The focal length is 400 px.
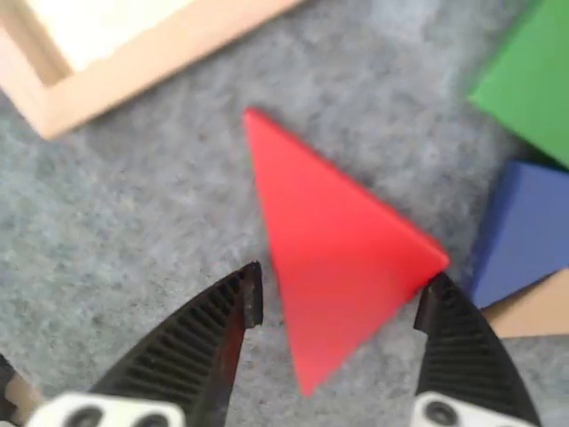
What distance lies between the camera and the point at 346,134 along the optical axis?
0.349ft

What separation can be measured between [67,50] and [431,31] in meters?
0.09

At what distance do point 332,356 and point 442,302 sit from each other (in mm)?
43

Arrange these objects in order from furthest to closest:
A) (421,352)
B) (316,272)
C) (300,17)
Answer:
(421,352), (316,272), (300,17)

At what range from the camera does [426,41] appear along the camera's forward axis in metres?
0.10

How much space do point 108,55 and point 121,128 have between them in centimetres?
2.1

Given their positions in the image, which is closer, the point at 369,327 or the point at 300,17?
the point at 300,17

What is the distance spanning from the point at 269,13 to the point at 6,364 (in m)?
0.15

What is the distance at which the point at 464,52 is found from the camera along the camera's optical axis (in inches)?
3.88

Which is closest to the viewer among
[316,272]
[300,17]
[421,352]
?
[300,17]

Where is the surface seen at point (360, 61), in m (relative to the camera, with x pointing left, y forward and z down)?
(-0.016, 0.099, -0.037)

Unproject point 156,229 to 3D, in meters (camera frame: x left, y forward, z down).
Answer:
(0.041, 0.118, 0.004)

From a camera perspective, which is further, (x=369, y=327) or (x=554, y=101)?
(x=369, y=327)

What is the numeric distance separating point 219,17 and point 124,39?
2.6 cm

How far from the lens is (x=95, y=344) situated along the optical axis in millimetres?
135

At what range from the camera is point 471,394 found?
7.9 cm

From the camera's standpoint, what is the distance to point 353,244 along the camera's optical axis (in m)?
0.11

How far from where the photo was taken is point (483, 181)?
0.11 m

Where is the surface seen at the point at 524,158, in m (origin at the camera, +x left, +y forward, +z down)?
(-0.063, 0.110, -0.015)

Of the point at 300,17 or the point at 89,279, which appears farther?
the point at 89,279

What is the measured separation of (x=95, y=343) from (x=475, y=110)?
0.449 ft

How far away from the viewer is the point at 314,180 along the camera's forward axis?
0.10 m

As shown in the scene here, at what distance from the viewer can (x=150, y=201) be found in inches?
4.51
